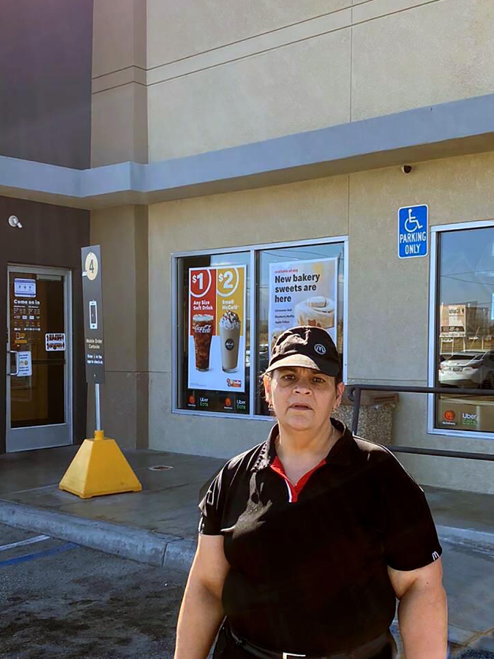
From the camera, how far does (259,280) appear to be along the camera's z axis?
33.0 feet

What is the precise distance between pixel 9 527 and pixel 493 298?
528 centimetres

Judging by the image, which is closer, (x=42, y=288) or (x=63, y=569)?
(x=63, y=569)

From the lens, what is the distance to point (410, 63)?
28.3 feet

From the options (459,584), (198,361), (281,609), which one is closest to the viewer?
(281,609)

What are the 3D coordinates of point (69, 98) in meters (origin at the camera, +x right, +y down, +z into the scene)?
(-2.47, -3.20, 11.45)

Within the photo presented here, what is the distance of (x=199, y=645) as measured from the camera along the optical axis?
2272 mm

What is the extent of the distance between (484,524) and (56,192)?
7.01 m

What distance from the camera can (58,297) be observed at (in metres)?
11.6

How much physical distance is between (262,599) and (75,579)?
4269 mm

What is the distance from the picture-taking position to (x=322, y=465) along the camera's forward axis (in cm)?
215

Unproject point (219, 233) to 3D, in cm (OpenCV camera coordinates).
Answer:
(-35, -122, 1045)

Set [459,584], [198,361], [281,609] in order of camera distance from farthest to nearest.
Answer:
1. [198,361]
2. [459,584]
3. [281,609]

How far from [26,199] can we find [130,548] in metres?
6.09

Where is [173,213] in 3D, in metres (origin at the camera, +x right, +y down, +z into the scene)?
(-1.00, -1.55, 10.99)

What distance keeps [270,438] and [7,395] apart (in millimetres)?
9124

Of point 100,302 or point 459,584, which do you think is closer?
point 459,584

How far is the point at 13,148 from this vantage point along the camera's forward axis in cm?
1070

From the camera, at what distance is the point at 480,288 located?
822 cm

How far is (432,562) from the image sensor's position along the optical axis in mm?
2094

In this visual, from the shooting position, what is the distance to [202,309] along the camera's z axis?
10.7 m

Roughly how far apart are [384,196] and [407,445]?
2707 mm

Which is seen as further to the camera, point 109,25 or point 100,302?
point 109,25
